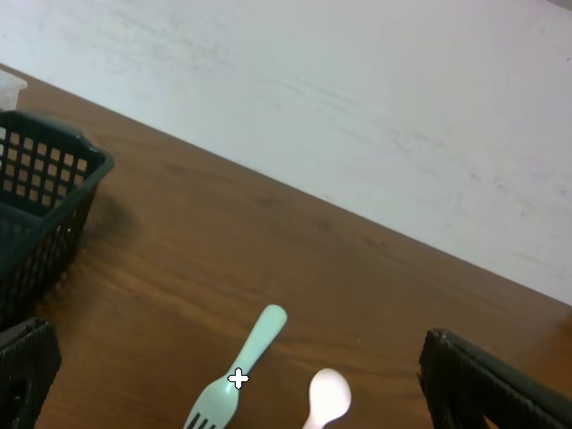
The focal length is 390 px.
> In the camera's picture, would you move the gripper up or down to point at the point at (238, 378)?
down
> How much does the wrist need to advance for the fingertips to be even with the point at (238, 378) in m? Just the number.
0.143
